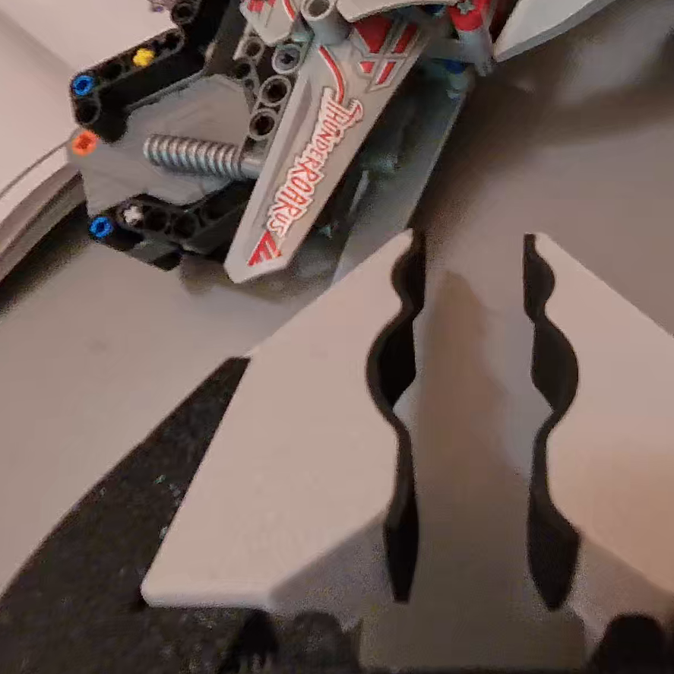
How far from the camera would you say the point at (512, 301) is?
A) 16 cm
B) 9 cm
A)

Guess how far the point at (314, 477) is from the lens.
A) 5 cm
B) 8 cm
B)

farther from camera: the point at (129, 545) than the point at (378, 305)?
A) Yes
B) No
B)

